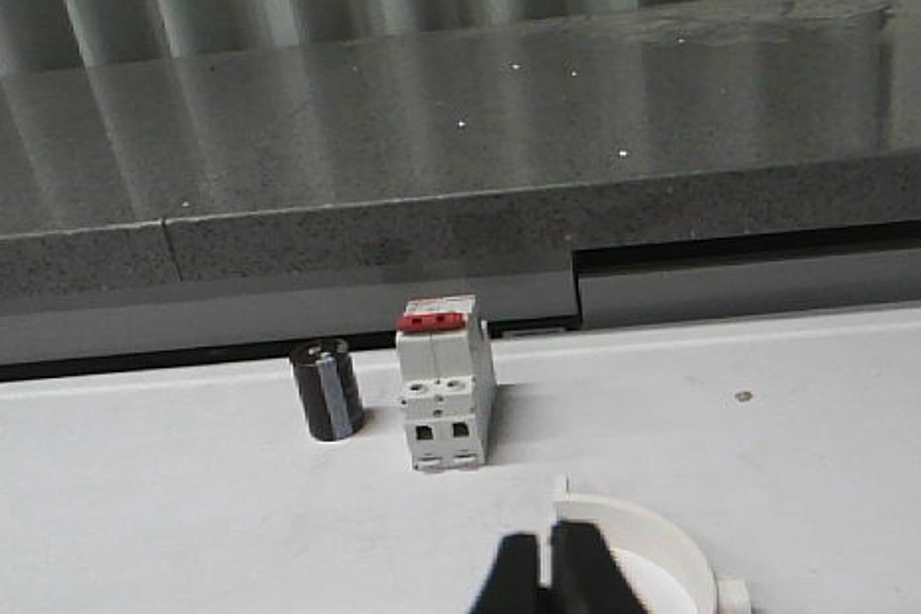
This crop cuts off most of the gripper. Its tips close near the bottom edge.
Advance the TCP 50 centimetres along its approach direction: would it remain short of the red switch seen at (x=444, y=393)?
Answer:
Nope.
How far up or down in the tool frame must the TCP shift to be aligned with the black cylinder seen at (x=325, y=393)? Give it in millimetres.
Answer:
Down 131 millimetres.
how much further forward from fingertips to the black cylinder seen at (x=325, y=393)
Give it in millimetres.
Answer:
359 millimetres.
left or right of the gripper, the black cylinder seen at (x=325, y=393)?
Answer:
Left.
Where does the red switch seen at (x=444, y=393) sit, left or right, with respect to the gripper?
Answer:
Left.
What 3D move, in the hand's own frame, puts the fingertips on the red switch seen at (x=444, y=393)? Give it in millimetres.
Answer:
Left 50 millimetres, down 114 millimetres and forward 320 millimetres.
